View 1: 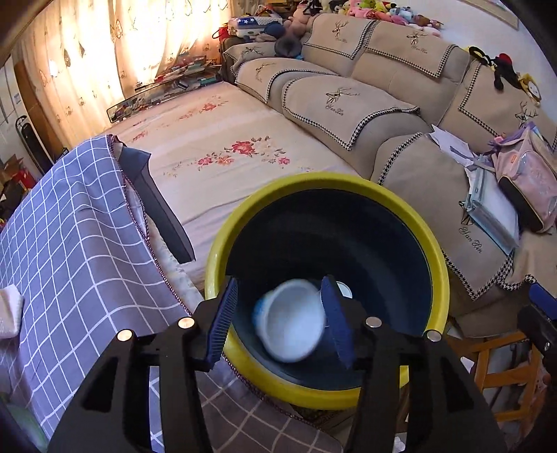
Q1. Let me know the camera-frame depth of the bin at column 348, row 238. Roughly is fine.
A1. approx. 27 cm

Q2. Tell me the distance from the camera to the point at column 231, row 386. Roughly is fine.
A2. approx. 13 cm

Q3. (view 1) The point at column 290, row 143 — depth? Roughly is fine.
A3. approx. 108 cm

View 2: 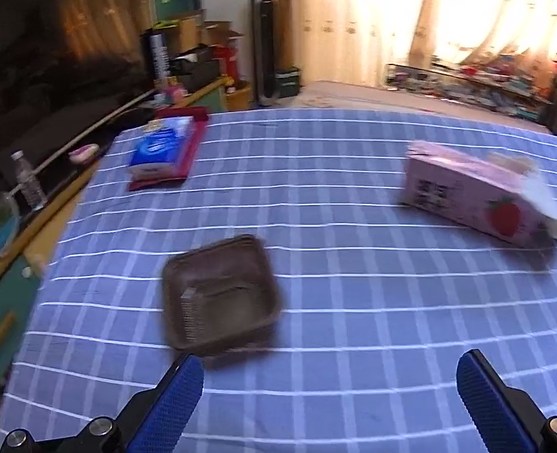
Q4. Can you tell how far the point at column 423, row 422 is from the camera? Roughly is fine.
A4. approx. 14 cm

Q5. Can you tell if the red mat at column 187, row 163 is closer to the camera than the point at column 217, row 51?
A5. yes

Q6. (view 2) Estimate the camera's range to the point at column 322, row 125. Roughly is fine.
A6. approx. 37 cm

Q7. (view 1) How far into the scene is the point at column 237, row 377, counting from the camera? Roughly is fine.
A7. approx. 14 cm

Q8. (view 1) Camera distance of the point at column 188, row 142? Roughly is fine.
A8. approx. 113 cm

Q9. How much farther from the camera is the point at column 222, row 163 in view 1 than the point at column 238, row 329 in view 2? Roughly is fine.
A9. 82 cm

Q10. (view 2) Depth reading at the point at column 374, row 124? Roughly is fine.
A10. approx. 36 cm

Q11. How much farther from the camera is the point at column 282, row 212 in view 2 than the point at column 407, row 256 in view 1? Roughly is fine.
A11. 6 cm

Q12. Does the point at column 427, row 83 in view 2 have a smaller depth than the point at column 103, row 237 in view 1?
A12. no

